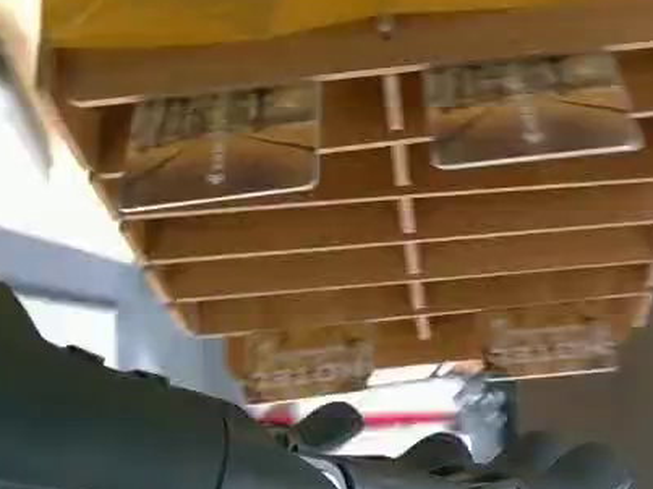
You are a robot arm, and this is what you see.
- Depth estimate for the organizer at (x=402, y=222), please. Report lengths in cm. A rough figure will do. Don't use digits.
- twenty-six centimetres
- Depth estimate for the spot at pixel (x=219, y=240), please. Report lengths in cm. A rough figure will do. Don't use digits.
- twenty-eight centimetres
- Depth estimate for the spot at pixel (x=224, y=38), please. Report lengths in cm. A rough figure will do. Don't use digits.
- twenty-two centimetres
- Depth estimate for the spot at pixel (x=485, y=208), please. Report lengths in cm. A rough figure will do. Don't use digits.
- twenty-six centimetres
